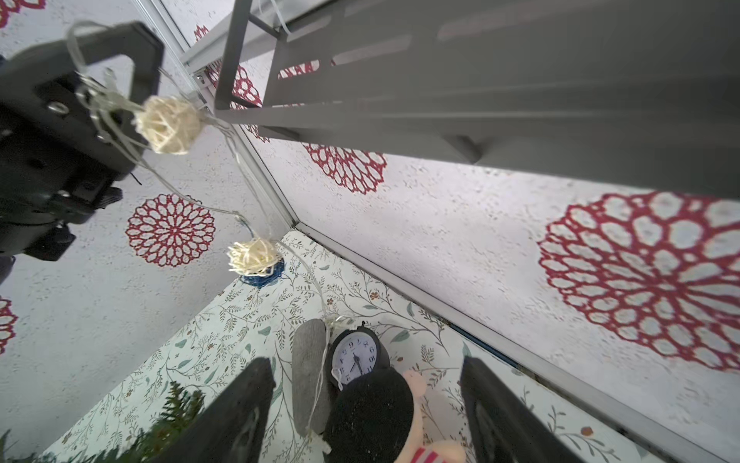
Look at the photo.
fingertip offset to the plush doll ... 6 millimetres to the right, 197 millimetres down, 84 millimetres forward
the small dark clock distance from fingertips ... 326 millimetres
